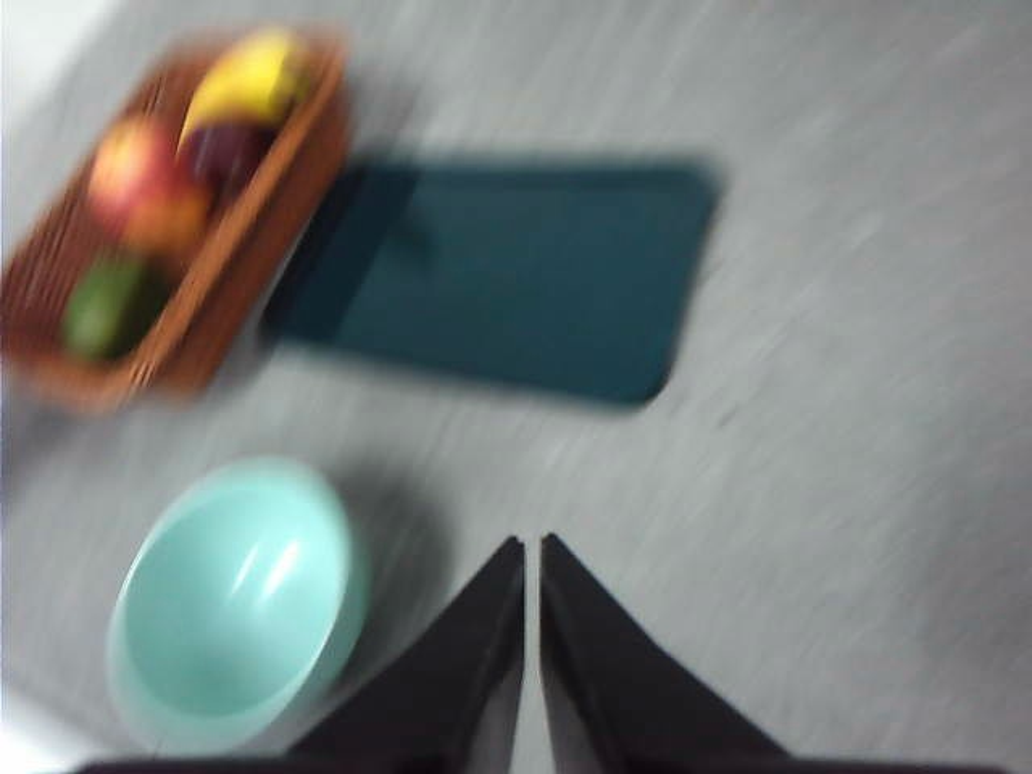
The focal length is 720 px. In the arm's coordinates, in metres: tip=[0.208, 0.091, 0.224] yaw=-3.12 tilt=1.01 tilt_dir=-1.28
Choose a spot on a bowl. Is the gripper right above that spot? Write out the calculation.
Bowl: pixel (236, 600)
Spot straight below the gripper: (729, 737)
Gap right in the picture ≈ -0.236 m
Gap up in the picture ≈ 0.070 m
Picture right, in the arm's axes = (cos(yaw), sin(yaw)) = (cos(-3.12), sin(-3.12)) = (-1.000, -0.022)
Picture up, in the arm's axes = (-sin(yaw), cos(yaw)) = (0.022, -1.000)
Move = gap right × picture right + gap up × picture up = -0.236 × (-1.000, -0.022) + 0.070 × (0.022, -1.000) = (0.238, -0.065) m
New position = tip + move = (0.208, 0.091) + (0.238, -0.065) = (0.446, 0.026) m
Distance to move = √(0.238² + (-0.065)²) = 0.247 m
Lined up (within 0.02 m)? 0.247 ≥ 0.02, so no
